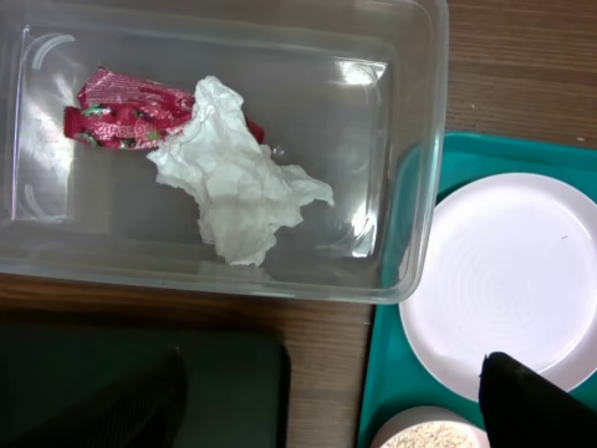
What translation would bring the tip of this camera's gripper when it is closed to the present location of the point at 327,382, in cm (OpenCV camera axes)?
(1.7, 9.9, 24.2)

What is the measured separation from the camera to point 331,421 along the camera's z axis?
339 mm

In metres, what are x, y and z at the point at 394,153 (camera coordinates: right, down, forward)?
(0.078, -0.056, 0.319)

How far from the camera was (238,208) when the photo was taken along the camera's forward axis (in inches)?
11.48

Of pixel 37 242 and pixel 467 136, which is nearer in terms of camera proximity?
pixel 467 136

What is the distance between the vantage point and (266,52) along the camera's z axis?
322mm

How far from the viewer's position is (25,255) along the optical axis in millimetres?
319

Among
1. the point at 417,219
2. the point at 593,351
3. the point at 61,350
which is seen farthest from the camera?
the point at 61,350

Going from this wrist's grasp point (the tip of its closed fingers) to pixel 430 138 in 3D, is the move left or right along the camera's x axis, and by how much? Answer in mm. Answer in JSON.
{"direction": "right", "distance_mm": 66}

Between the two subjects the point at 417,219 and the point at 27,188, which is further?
the point at 27,188

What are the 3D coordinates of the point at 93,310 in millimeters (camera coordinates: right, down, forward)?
(-165, 70, 342)

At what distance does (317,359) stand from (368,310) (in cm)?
5.9

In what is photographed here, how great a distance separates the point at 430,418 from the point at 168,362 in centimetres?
27.5

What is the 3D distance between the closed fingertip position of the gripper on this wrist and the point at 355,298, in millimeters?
137

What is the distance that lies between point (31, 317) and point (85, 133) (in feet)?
0.541

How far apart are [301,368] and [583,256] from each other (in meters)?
0.254

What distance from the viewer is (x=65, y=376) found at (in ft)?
1.123

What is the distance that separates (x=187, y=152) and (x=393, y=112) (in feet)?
0.529

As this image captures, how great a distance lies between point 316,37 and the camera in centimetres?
31.3

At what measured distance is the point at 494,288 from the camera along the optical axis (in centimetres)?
32.0

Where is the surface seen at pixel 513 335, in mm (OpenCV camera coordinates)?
(179, 93, 321)

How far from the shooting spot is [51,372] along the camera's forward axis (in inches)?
13.50

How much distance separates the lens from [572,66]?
31.3cm

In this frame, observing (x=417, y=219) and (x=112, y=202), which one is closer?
(x=417, y=219)

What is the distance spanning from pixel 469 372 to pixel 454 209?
0.443 feet

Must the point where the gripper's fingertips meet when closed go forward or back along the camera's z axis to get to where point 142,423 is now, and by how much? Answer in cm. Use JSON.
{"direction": "back", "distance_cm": 1.8}

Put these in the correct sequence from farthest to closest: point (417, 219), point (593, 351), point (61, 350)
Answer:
point (61, 350) → point (593, 351) → point (417, 219)
